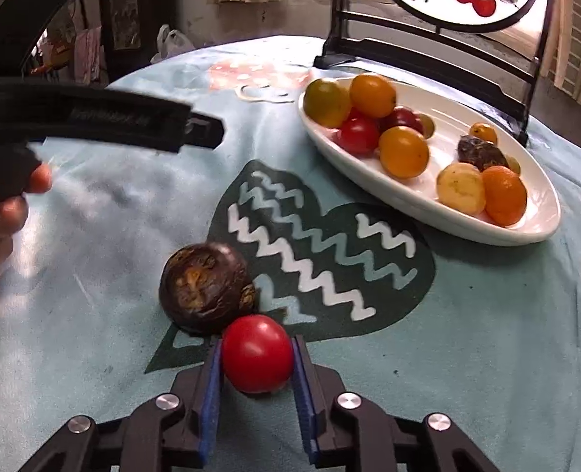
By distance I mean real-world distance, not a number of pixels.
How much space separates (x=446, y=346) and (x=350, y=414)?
0.287 feet

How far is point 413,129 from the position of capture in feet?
0.73

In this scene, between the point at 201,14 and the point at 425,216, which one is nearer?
the point at 425,216

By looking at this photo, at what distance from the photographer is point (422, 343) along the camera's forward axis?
0.13m

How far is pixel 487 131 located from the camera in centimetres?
24.9

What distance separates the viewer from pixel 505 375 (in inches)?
4.60

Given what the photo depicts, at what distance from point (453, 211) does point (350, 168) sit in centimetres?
6.7

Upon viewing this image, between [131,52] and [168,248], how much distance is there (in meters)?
1.73

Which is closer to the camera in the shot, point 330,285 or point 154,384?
point 154,384

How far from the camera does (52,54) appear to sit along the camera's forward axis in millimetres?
1708

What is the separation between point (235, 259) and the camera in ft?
0.45

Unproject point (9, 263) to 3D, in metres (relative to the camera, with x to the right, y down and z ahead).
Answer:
(-0.200, 0.013, 0.144)

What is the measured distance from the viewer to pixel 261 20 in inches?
43.07

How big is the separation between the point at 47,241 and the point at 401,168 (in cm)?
26.1

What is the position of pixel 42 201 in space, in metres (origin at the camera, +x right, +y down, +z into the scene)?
(-0.216, -0.038, 0.197)

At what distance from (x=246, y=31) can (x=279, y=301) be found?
4.699ft

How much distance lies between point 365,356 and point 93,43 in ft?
6.90

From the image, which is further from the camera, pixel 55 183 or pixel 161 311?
pixel 55 183

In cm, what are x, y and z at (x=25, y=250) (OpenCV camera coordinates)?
(-19.1, 0.5, 15.5)

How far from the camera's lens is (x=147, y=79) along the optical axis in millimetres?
379

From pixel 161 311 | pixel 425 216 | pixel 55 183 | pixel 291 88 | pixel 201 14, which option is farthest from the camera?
pixel 201 14

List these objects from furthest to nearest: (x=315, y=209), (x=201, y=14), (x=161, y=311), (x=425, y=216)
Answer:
(x=201, y=14), (x=315, y=209), (x=425, y=216), (x=161, y=311)

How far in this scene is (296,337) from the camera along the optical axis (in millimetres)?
114
